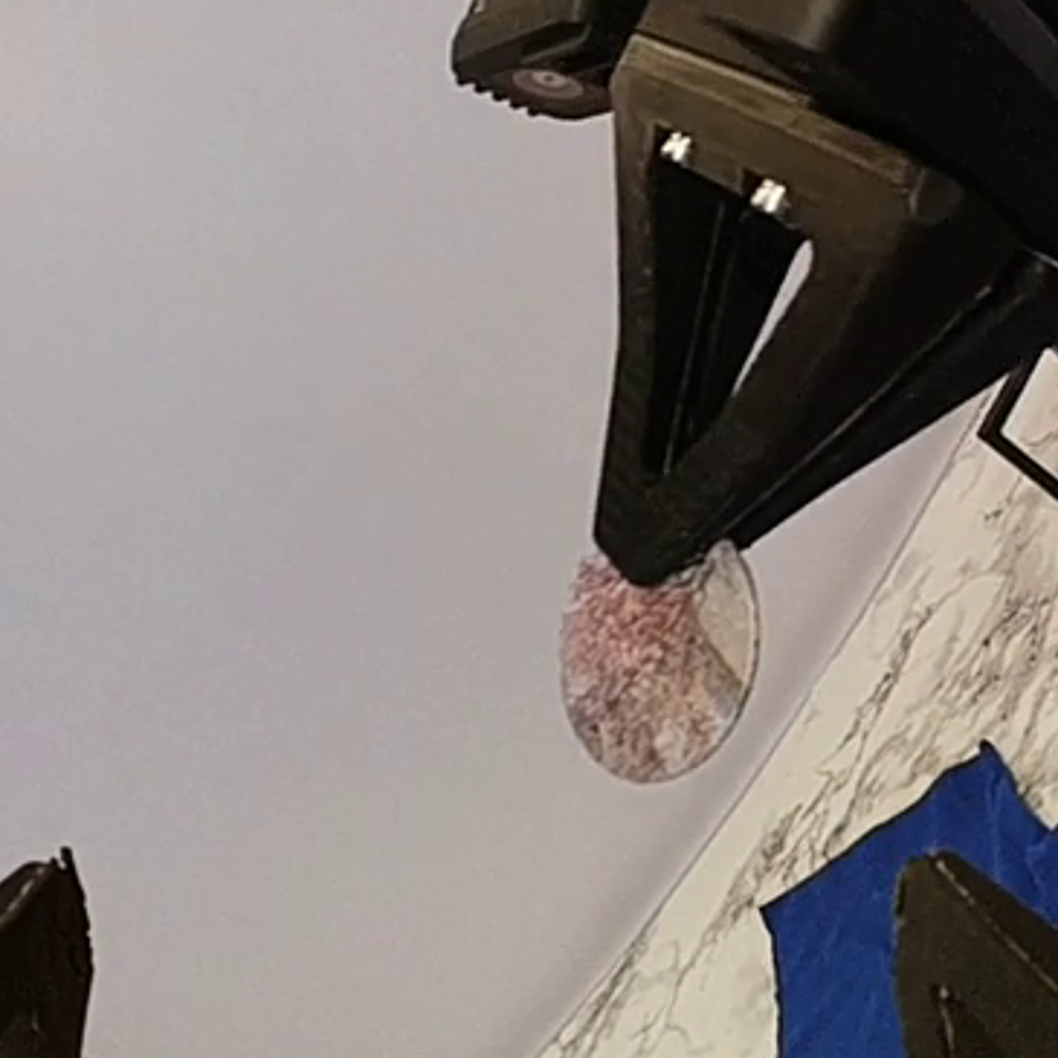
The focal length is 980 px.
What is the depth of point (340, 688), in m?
0.62
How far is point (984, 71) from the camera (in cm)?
8.4
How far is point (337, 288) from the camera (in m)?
0.61
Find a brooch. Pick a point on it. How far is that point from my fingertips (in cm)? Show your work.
Where the fingertips would meet: at (489, 923), depth ≈ 9.3 cm
Brooch: at (665, 671), depth ≈ 14.0 cm
Ahead = object depth - fingertip depth = 14.0 - 9.3 = 4.7 cm
Right of the fingertips ≈ 2.6 cm
Down from the fingertips ≈ -1.5 cm
Straight-line distance = sqrt(ahead^2 + right^2 + down^2) = sqrt(4.7^2 + 2.6^2 + (-1.5)^2) = 5.6 cm
